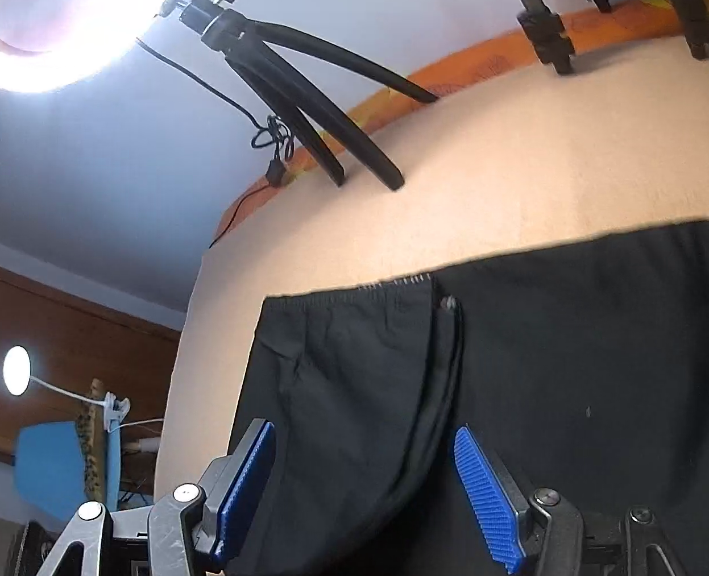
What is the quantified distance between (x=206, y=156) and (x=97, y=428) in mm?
737

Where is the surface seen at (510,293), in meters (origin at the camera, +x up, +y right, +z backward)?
(-0.001, 0.071, -0.149)

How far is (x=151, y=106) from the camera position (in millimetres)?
383

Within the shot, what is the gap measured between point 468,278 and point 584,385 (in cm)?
7.9

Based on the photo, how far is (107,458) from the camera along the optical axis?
670 millimetres

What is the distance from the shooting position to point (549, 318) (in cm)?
12.8

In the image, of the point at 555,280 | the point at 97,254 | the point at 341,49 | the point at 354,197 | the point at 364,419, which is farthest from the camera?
the point at 97,254

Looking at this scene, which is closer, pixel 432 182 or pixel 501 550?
pixel 501 550

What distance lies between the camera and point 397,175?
24.5 cm

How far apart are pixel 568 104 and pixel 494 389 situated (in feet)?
0.581

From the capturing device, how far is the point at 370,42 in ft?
0.935

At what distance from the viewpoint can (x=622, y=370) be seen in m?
0.097

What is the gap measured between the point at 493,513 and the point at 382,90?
1.269 feet

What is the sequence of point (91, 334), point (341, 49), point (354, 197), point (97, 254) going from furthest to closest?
point (91, 334) → point (97, 254) → point (354, 197) → point (341, 49)

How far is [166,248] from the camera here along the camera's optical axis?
2.851 ft

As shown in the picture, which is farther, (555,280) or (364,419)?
(364,419)

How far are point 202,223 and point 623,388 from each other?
2.531ft

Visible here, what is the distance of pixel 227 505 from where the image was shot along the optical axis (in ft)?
0.215

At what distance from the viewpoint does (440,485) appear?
0.429 ft

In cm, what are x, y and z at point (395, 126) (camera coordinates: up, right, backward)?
(14.6, 3.6, -28.9)

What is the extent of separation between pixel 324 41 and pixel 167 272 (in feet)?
3.453

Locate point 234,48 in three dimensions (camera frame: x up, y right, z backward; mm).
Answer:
(163, -79, -184)

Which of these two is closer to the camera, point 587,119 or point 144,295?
point 587,119
